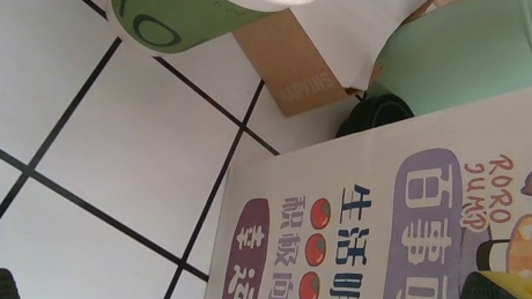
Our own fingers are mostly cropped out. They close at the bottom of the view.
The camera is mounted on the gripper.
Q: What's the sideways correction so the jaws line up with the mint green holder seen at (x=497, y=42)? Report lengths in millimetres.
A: Roughly 183 millimetres to the right for the mint green holder seen at (x=497, y=42).
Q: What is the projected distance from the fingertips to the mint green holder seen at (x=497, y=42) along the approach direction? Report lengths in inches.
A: Estimated 9.6 inches.
